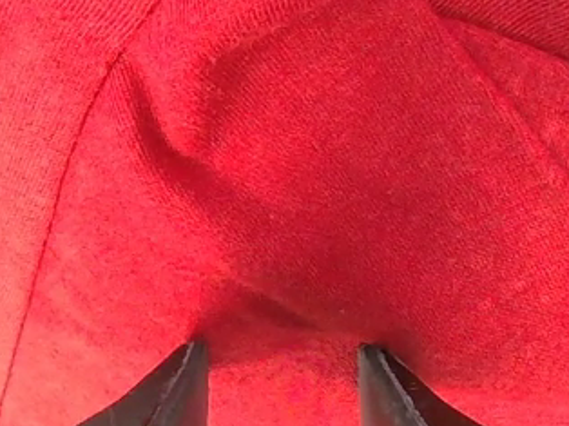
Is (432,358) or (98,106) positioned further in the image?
(432,358)

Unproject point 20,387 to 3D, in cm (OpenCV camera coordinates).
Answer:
(-6.2, 4.1, 16.3)

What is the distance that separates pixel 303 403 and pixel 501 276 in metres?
0.052

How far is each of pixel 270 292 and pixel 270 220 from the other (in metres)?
0.017

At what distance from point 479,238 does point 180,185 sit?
5.2cm

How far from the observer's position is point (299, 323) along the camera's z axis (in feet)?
0.453

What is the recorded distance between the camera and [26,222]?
0.434 ft

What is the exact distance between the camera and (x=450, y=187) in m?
0.116

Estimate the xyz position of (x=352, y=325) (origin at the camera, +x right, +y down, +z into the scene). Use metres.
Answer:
(0.013, 0.022, 0.136)

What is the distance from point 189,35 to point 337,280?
51 mm

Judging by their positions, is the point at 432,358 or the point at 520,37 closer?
the point at 520,37

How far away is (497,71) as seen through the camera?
105 mm

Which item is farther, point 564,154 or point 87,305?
point 87,305

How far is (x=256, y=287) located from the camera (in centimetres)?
13.3

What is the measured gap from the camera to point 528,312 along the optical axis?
0.127 metres

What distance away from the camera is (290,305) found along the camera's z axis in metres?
0.135

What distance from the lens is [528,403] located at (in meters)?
0.140

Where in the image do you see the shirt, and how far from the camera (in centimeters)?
(292,149), 11.6 centimeters
